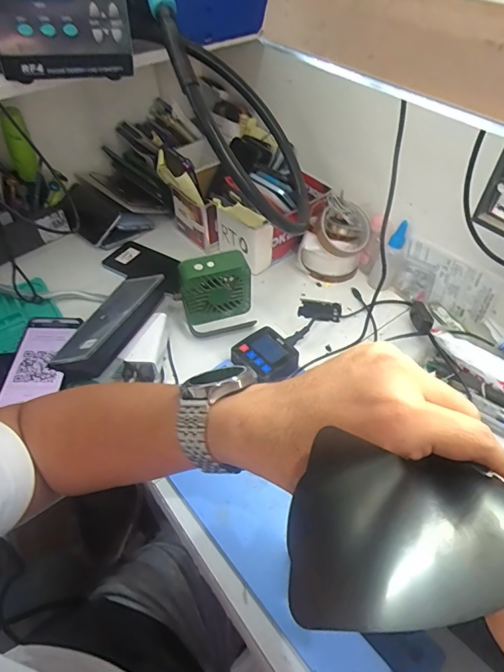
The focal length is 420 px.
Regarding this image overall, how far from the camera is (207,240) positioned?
0.723 metres

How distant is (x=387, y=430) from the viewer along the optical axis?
191mm

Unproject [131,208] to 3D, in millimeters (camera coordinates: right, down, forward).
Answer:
(-217, -229, 760)

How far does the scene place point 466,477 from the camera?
8.38 inches

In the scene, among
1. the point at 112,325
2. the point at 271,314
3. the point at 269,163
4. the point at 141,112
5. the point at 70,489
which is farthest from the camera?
the point at 141,112

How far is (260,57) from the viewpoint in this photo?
0.671 metres

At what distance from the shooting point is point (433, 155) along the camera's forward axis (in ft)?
1.813

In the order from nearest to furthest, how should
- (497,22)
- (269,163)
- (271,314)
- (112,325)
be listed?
(497,22) < (112,325) < (271,314) < (269,163)

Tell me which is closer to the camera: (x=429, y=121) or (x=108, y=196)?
(x=429, y=121)

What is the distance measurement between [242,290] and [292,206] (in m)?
0.160

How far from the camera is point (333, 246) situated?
2.108ft

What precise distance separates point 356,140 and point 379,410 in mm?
677

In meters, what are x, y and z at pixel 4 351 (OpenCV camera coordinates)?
(-0.351, 0.021, 0.598)

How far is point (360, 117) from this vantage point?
71.3 centimetres

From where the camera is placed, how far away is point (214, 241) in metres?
0.718

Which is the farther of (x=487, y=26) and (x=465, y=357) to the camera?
(x=465, y=357)

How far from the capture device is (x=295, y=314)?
647mm

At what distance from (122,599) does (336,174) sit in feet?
2.491

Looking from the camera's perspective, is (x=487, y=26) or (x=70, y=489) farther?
(x=70, y=489)

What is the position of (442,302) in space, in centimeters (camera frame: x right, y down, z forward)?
(28.6, -5.1, 63.4)

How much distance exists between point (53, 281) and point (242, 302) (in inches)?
13.50

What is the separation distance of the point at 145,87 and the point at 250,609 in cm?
77.1

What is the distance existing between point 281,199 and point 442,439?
0.534 metres
